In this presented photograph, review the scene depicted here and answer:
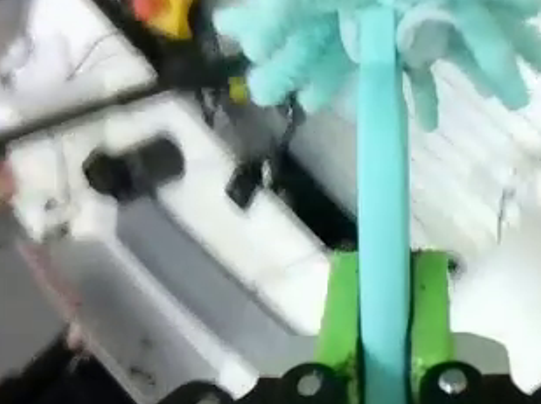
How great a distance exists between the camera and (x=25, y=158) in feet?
3.984

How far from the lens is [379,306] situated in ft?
0.400

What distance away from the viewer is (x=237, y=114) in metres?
0.894

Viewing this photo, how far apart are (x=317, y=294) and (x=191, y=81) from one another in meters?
0.395

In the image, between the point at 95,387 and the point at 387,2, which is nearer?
the point at 387,2

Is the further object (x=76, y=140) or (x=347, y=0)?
(x=76, y=140)

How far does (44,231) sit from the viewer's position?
1308 millimetres

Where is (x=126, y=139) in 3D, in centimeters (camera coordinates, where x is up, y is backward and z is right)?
(9.6, -98.4, -22.9)

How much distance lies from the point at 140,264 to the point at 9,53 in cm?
46.9

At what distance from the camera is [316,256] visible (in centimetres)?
83.0

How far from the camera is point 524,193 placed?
70.7cm

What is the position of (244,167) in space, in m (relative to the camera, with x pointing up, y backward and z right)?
(0.046, -0.850, -0.036)

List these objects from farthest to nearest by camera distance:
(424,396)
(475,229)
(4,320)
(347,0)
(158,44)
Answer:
(4,320), (158,44), (475,229), (347,0), (424,396)

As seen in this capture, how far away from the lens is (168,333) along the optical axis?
1.048 metres

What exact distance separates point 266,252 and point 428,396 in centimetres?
78.6

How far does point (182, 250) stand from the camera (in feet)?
3.255

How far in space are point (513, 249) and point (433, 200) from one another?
444 millimetres

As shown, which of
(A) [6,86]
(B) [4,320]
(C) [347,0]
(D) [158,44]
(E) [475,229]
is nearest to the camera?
(C) [347,0]

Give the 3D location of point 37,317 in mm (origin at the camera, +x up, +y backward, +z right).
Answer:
(-632, -3247, -1268)

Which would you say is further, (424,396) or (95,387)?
(95,387)

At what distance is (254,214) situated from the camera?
0.874 m

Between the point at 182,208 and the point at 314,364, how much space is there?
0.865 m

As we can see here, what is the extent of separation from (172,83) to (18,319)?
3.030 m
